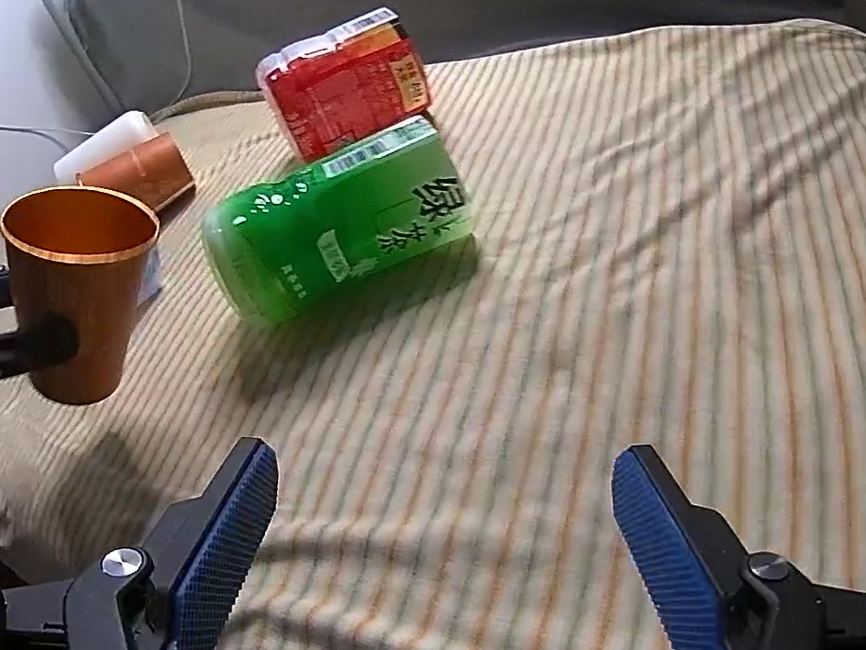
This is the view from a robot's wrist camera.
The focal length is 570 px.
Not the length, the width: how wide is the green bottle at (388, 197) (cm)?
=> Roughly 5.8 centimetres.
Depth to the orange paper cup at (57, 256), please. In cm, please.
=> Roughly 17.5 centimetres.
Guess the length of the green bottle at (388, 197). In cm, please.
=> Roughly 11.4 centimetres.
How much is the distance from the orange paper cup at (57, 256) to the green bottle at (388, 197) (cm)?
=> Roughly 14.0 centimetres.
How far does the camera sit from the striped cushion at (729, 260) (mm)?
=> Roughly 210 millimetres.
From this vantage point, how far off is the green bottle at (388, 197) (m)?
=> Roughly 0.241 metres.
